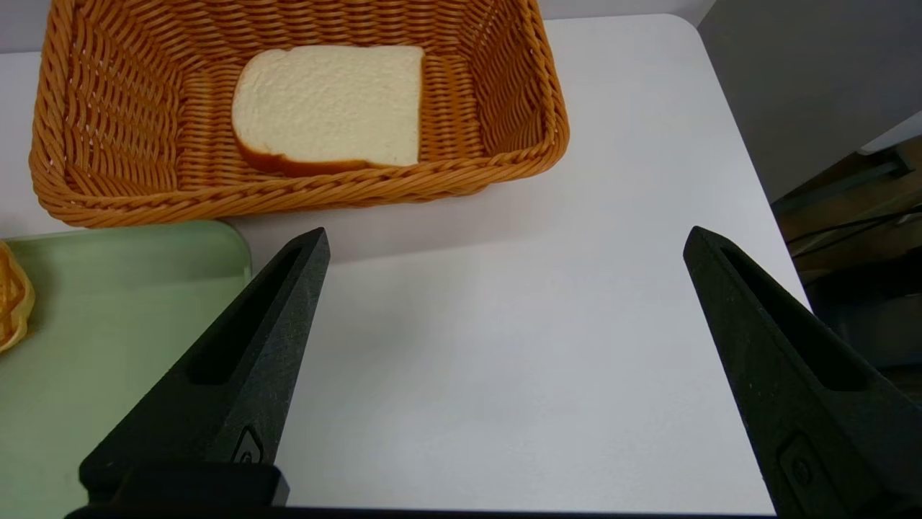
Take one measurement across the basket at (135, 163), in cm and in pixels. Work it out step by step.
Actual span ≈ 29.5 cm
Edges: (35, 113), (565, 113)
Apparent span = 565 - 35 = 530 px
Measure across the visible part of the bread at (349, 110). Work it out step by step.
Actual span ≈ 13.0 cm
Edges: (232, 110), (419, 110)
Apparent span = 419 - 232 = 187 px
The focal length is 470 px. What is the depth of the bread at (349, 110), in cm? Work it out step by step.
Depth = focal length * actual span / apparent span = 470 * 13.0 / 187 = 32.7 cm
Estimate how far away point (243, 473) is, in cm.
5.7
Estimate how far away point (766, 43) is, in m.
0.54
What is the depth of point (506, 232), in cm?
35.1
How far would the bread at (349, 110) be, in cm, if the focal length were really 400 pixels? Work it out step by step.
Depth = focal length * actual span / apparent span = 400 * 13.0 / 187 = 27.8 cm
